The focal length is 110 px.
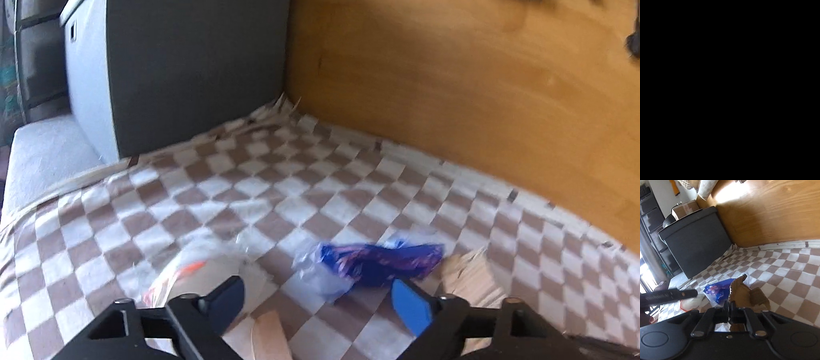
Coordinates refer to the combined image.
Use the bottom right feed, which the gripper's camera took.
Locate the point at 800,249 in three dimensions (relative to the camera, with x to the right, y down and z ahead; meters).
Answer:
(0.231, -0.070, 0.291)

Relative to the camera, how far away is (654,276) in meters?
1.538

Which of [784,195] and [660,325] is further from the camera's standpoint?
[784,195]

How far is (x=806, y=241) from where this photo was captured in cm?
27.6

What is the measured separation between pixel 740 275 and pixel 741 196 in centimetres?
34.5

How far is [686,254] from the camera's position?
557 millimetres

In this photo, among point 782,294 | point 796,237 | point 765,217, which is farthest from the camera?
point 765,217

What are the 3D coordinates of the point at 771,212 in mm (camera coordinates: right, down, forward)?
(152, -213, 333)

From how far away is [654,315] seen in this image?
1.609 meters

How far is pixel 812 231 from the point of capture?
24.4 centimetres

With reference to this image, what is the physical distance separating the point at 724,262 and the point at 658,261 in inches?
59.13

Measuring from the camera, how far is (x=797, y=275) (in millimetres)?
224

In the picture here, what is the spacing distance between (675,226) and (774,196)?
49.6 centimetres

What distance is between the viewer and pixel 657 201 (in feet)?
3.112

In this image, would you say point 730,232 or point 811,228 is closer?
point 811,228

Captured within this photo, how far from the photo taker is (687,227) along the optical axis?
534mm

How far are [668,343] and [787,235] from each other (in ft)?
1.377

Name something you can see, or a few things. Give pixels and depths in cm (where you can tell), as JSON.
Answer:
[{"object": "brown crumpled paper", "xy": [748, 296]}, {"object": "plastic bag", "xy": [689, 303], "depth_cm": 31.4}, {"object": "cardboard box", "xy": [685, 209], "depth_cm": 71.4}, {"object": "blue wrapper", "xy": [716, 290], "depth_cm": 26.8}]
